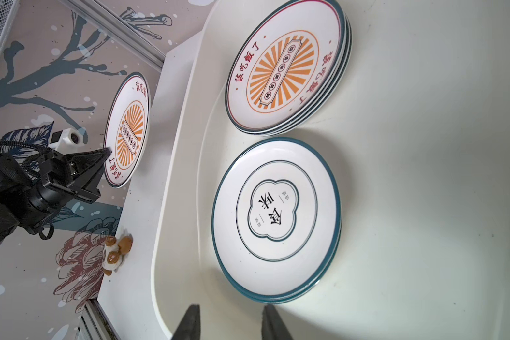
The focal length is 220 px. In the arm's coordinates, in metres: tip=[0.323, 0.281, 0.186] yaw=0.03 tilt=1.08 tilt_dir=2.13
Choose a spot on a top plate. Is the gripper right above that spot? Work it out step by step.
Top plate: at (287, 58)
Spot straight below the gripper: (349, 298)
Error right in the picture ≈ -0.012 m
Error up in the picture ≈ 0.279 m
Picture right, in the arm's axes = (cos(yaw), sin(yaw)) = (cos(0.03), sin(0.03)) = (1.000, 0.030)
Picture up, in the arm's axes = (-sin(yaw), cos(yaw)) = (-0.030, 1.000)
Move = error right × picture right + error up × picture up = -0.012 × (1.000, 0.030) + 0.279 × (-0.030, 1.000) = (-0.020, 0.279) m
Target = tip + move = (0.323, 0.281) + (-0.020, 0.279) = (0.303, 0.560) m
Distance to move = √((-0.020)² + 0.279²) = 0.280 m
Lined up (within 0.02 m)? 0.280 ≥ 0.02, so no
